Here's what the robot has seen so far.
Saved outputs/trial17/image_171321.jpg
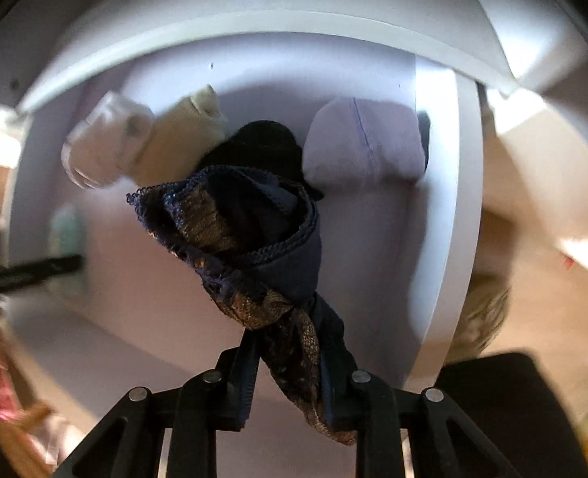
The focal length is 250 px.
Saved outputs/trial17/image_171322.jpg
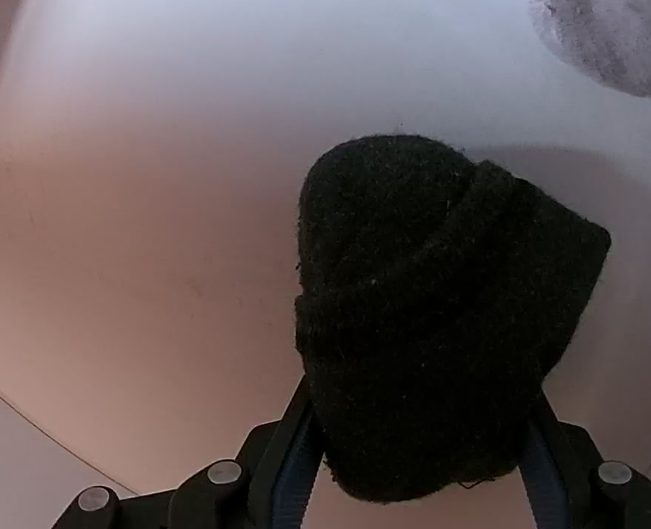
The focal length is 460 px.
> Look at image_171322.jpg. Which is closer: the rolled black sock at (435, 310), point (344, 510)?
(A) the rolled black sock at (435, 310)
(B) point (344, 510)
(A) the rolled black sock at (435, 310)
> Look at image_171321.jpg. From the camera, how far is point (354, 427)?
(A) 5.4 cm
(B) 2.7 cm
(A) 5.4 cm
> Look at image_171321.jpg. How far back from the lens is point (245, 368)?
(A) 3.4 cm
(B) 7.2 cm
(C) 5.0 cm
(B) 7.2 cm
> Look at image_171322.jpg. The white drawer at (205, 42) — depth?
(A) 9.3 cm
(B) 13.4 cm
(B) 13.4 cm
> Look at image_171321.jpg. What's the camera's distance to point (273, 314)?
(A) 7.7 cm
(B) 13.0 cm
(A) 7.7 cm
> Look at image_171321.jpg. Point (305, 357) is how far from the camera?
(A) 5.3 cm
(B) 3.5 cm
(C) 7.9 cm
(C) 7.9 cm
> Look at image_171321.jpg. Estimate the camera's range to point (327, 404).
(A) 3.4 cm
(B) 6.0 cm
(B) 6.0 cm
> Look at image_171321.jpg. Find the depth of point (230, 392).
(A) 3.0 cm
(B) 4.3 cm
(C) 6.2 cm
(C) 6.2 cm
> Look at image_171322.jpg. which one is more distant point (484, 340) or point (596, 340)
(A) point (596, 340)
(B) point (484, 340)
(A) point (596, 340)
